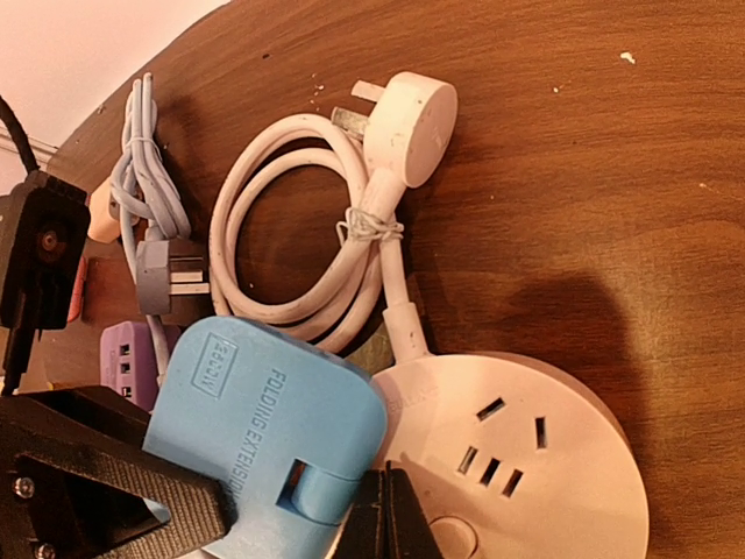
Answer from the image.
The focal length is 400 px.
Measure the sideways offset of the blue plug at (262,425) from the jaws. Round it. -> 0.03 m left
